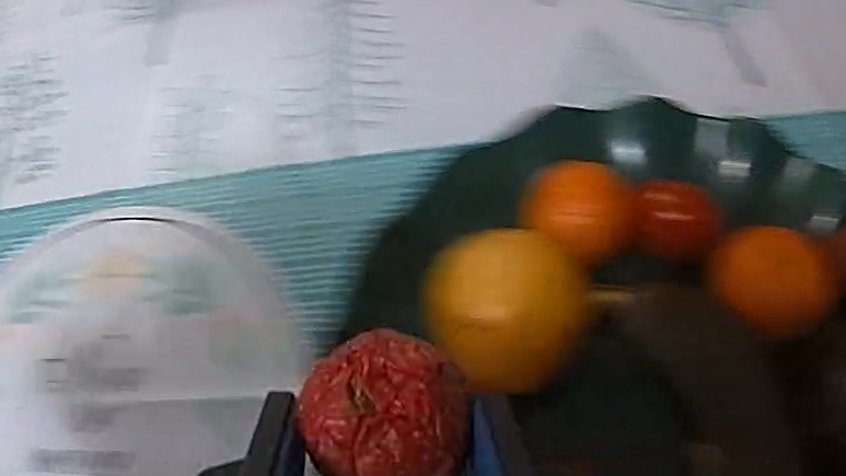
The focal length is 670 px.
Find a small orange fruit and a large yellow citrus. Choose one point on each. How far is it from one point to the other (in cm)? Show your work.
Small orange fruit: pixel (774, 276), depth ~ 20.3 cm
Large yellow citrus: pixel (506, 301), depth ~ 20.2 cm
Gap across the image ~ 9.7 cm
Depth gap = 20.3 - 20.2 = 0.1 cm
Straight-line distance = sqrt(gap across the image**2 + depth gap**2) = sqrt(9.7**2 + 0.1**2) = 9.7 cm
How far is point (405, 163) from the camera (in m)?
0.297
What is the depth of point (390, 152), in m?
0.302
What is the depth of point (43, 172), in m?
0.335
